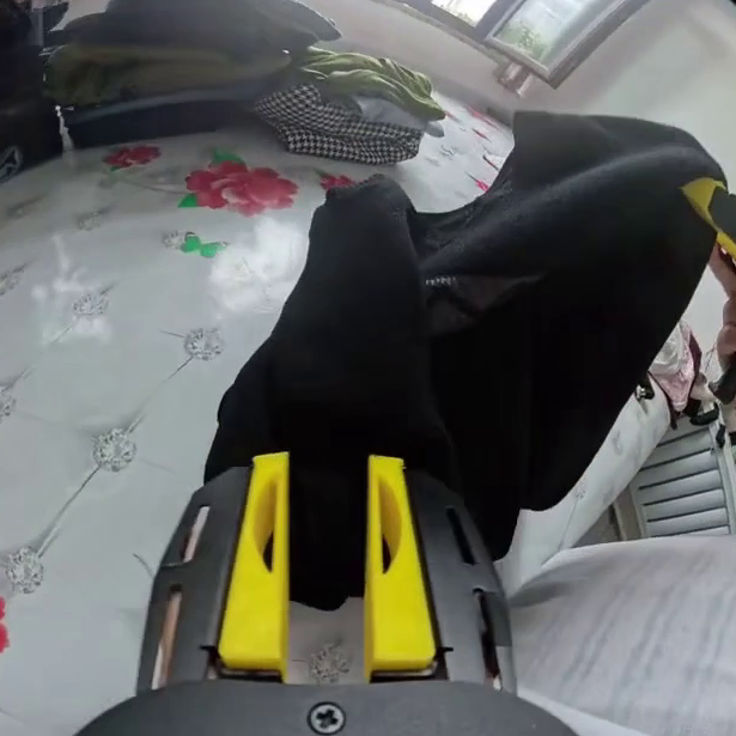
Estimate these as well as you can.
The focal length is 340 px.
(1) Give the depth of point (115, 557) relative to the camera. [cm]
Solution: about 17.0 cm
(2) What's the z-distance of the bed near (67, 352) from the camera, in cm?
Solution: about 22.8 cm
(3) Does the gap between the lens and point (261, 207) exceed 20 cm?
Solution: yes
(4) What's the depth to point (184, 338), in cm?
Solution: about 28.4 cm
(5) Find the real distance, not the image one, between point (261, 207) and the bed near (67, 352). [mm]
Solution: about 297 mm
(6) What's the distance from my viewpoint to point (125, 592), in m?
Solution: about 0.159 m
